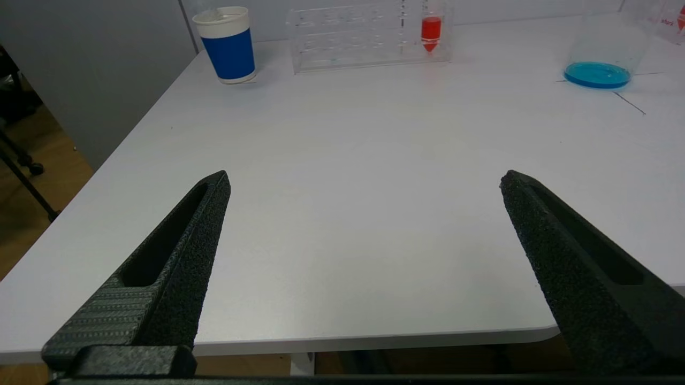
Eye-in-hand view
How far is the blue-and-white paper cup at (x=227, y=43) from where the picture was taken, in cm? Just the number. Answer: 48.8
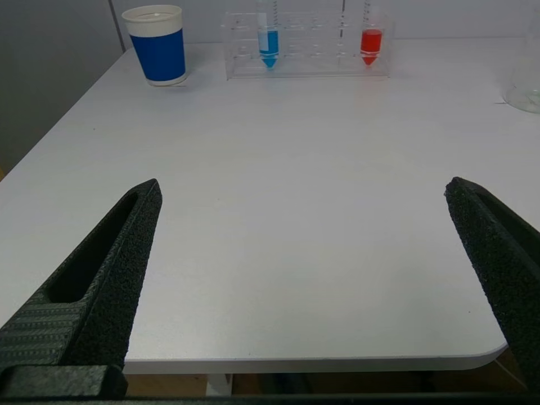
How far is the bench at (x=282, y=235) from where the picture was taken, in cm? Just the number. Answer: 29.6
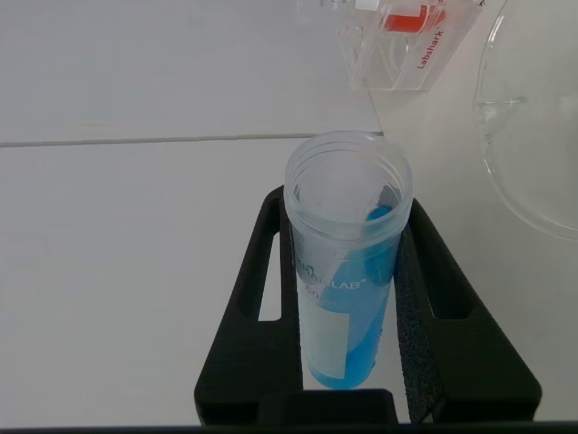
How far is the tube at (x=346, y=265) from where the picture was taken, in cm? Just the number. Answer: 10.6
